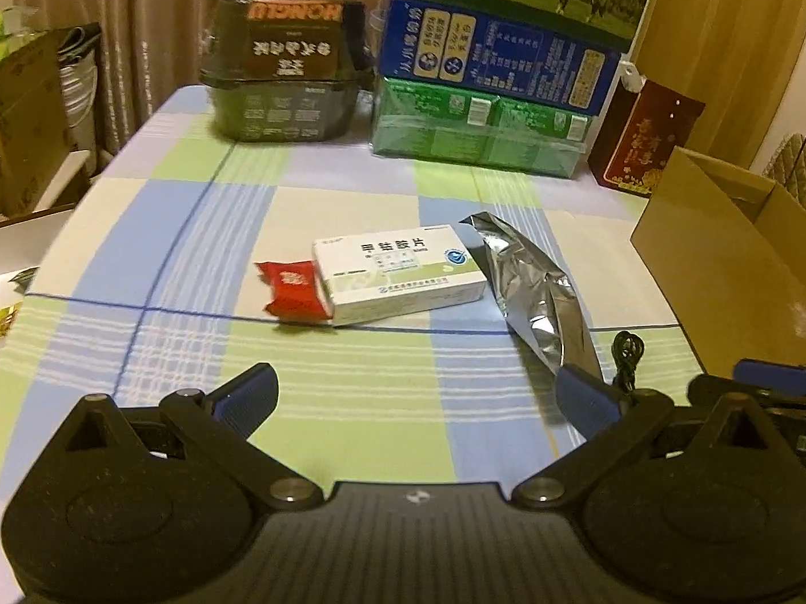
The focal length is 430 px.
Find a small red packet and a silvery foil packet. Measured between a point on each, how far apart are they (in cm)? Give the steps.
Small red packet: at (297, 303), depth ~ 28.2 cm
Silvery foil packet: at (534, 296), depth ~ 28.3 cm
Difference in the image plane ~ 16.2 cm
Depth difference = 28.3 - 28.2 = 0.1 cm
Straight-line distance = sqrt(difference in the image plane**2 + depth difference**2) = sqrt(16.2**2 + 0.1**2) = 16.2 cm
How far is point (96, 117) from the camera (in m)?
1.142
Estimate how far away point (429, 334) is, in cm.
31.2
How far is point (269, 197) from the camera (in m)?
0.398
